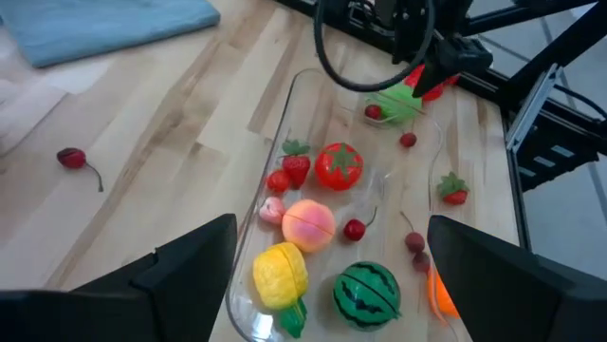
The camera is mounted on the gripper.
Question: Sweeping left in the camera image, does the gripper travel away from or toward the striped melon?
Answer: Away from

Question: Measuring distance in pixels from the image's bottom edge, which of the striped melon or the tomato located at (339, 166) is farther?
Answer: The tomato

